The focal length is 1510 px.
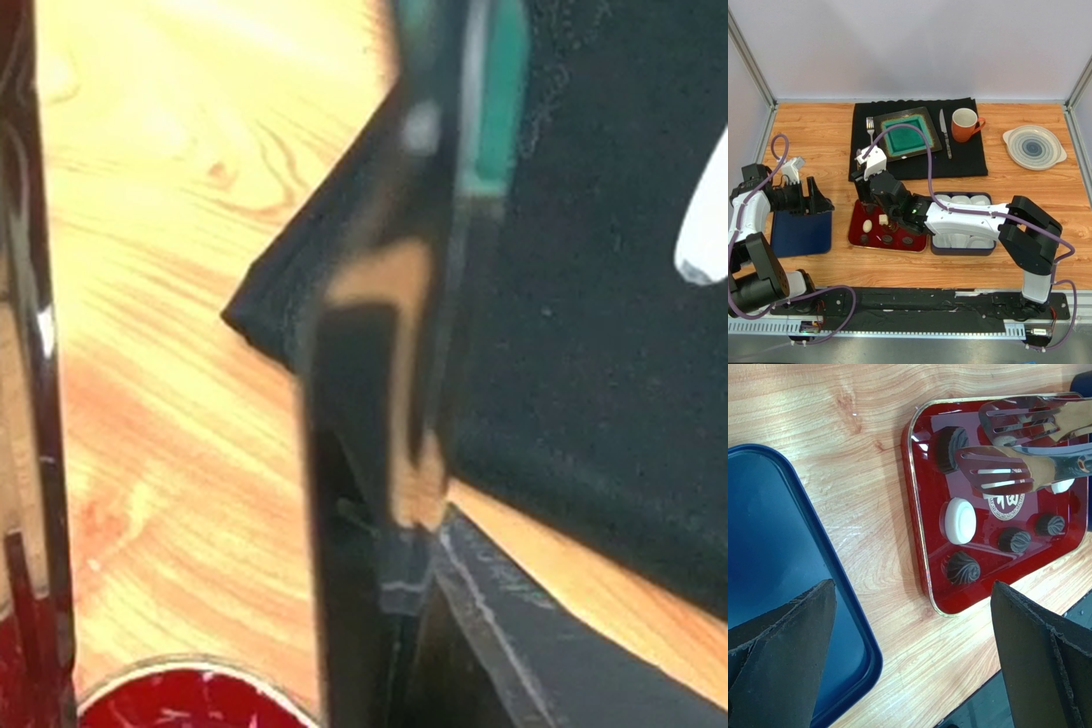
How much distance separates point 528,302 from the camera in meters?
0.340

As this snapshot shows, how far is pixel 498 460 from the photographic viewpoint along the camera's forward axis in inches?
12.65

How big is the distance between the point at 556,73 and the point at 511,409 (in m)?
0.093

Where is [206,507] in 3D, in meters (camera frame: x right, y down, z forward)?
(-0.035, 0.031, 0.329)

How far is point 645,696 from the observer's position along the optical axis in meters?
0.097

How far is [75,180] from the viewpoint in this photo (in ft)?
1.201

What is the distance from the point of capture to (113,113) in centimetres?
37.5

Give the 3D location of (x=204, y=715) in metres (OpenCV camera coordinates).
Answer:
(-0.032, 0.070, 0.297)

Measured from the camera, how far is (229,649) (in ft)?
1.035

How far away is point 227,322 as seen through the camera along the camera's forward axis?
338 mm

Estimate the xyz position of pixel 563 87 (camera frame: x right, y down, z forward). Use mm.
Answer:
(47, -66, 369)

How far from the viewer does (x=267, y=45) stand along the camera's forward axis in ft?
1.261

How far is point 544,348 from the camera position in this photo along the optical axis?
0.334m
